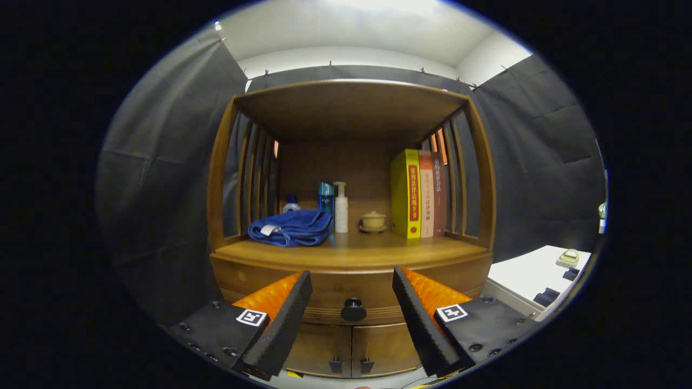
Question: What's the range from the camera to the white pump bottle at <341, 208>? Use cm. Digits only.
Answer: 58.1

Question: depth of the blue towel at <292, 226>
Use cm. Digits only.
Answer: 37.8

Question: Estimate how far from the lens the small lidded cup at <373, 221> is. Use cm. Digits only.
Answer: 54.5

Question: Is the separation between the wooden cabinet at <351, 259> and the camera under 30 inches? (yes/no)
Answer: yes

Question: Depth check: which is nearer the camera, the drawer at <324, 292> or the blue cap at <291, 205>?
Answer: drawer

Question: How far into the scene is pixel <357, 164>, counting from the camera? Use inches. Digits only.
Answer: 25.0

